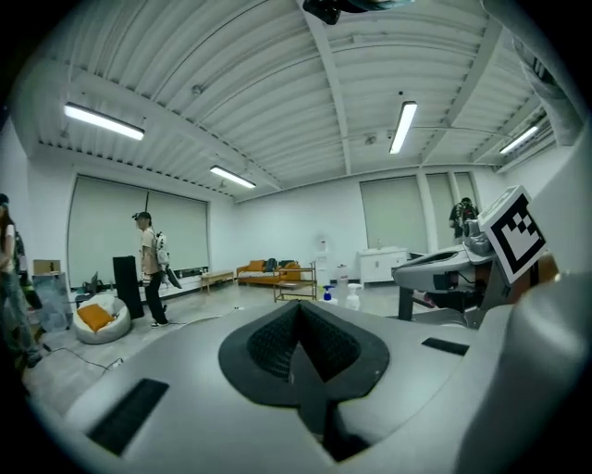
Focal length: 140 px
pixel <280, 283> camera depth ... 2.4 metres.
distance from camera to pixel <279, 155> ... 2.6 metres.
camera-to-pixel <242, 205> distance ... 4.6 metres.
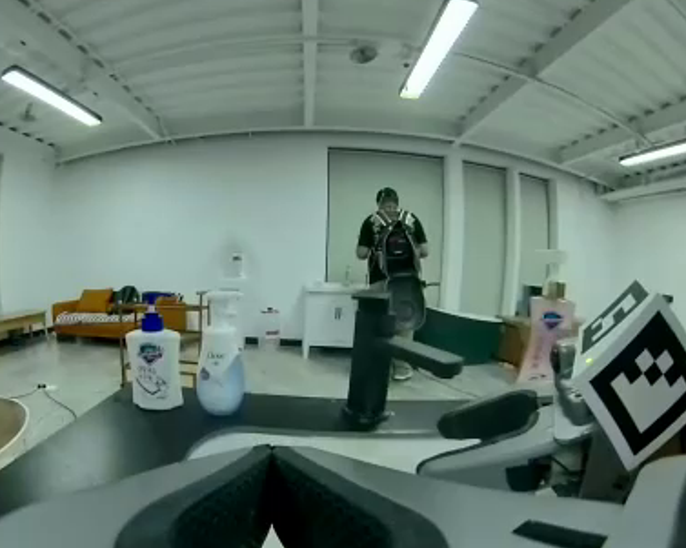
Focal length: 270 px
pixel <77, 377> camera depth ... 1.5 metres.
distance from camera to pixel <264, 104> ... 3.0 metres.
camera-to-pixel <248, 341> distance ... 3.3 metres.
